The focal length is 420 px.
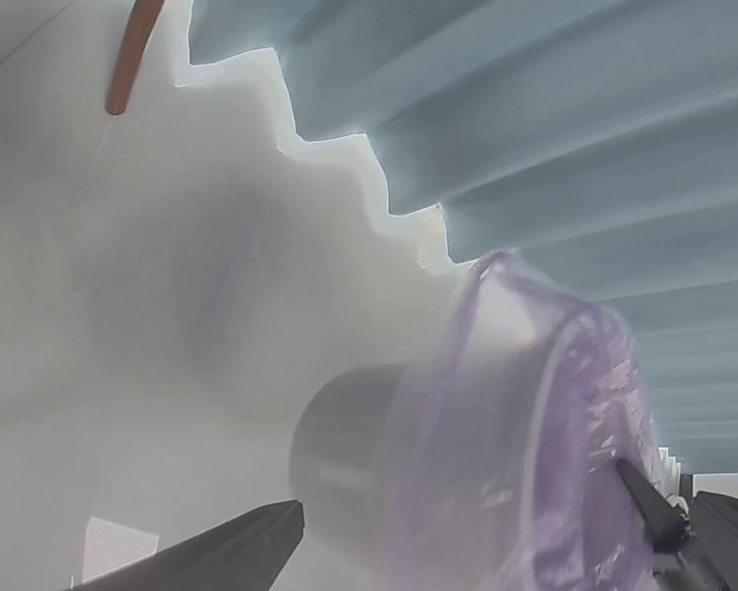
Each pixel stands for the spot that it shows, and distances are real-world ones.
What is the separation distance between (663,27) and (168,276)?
0.665 m

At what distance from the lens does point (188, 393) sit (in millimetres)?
513

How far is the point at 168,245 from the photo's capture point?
0.527 meters

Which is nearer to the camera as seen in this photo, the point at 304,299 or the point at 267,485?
the point at 267,485

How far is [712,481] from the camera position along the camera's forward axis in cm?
174.5

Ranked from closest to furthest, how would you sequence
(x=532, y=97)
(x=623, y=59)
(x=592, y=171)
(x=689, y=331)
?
(x=623, y=59)
(x=532, y=97)
(x=592, y=171)
(x=689, y=331)

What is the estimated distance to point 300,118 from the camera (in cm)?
62.5

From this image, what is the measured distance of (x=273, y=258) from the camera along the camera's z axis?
0.621m

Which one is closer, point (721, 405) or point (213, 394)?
point (213, 394)

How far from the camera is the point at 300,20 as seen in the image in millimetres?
562

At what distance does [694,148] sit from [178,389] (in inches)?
29.70

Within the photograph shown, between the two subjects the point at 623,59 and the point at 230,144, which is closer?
the point at 623,59

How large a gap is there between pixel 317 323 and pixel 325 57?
0.385 meters

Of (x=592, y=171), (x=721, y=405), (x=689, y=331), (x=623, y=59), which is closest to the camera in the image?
(x=623, y=59)

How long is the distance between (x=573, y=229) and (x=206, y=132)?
1.885 ft

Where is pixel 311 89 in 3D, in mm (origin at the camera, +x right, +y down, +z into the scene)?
(-95, -299, 596)

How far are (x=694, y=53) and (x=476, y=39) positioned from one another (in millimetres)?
258

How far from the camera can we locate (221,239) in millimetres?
574

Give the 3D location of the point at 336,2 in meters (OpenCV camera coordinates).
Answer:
(-0.065, -0.397, 0.515)

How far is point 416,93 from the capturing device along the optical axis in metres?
0.592

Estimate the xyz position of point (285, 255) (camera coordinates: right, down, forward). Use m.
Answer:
(-0.124, -0.059, 0.634)

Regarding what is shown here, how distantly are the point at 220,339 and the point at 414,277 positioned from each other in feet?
1.261

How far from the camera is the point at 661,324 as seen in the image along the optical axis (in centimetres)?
80.5
